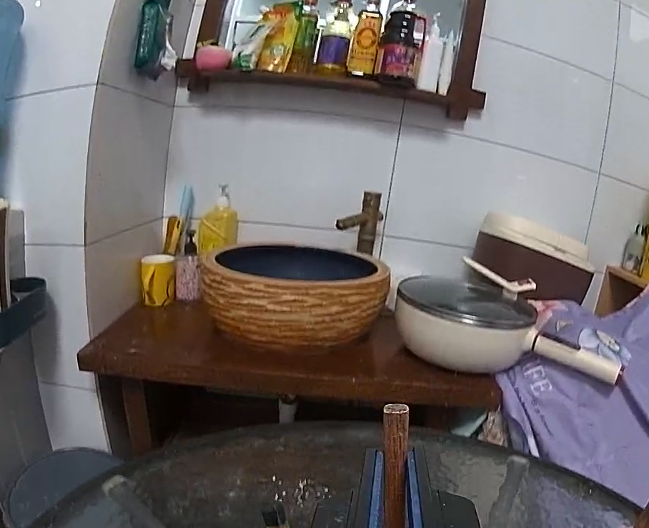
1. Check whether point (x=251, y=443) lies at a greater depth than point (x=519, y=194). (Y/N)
N.
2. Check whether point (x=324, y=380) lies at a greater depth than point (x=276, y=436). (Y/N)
Y.
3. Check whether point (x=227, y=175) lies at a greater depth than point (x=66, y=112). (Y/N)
Y.
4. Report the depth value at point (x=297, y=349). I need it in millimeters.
770 mm.
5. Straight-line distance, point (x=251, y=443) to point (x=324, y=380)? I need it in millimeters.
218 mm.
